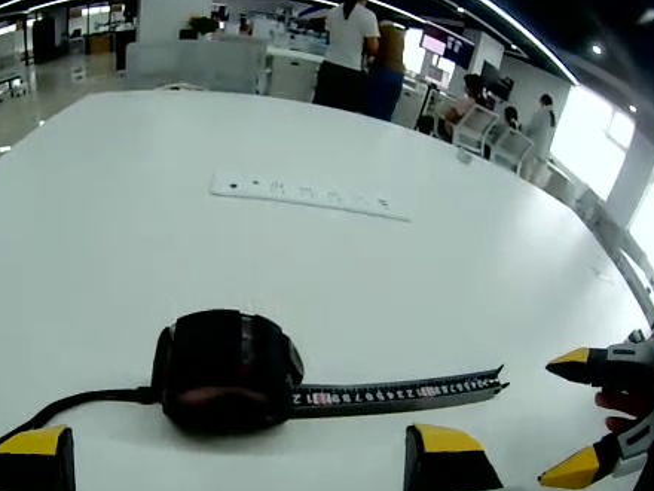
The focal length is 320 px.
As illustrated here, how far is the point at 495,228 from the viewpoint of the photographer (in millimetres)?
606

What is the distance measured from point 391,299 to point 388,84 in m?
2.90

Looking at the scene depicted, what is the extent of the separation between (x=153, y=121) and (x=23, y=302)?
49.2 centimetres

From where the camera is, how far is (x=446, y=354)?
11.64 inches

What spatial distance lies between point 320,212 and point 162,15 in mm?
5278

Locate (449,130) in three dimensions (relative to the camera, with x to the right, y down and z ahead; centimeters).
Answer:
(132.9, -119.7, 298.8)

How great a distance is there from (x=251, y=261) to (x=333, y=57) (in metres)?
2.61

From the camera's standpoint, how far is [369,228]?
16.87 inches

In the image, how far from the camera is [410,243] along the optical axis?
43.3 cm

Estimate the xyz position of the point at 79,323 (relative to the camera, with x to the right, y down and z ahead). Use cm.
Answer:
(-20.0, 6.2, 19.5)

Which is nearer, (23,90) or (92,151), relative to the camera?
(92,151)

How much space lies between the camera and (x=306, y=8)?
4.22m

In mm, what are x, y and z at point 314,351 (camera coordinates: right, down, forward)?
(-9, 88, 252)

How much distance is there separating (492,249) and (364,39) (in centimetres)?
244.1

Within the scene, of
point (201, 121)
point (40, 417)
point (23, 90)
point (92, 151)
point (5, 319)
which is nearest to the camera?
point (40, 417)

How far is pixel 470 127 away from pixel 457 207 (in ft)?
9.57

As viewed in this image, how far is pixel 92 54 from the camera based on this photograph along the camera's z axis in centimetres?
385.6

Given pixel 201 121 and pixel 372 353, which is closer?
pixel 372 353

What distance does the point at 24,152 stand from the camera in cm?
36.5

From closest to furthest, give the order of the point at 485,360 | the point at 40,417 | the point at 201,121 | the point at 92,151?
the point at 40,417, the point at 485,360, the point at 92,151, the point at 201,121

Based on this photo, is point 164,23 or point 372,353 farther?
point 164,23

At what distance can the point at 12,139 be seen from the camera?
167.8 cm

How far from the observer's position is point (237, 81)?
924mm
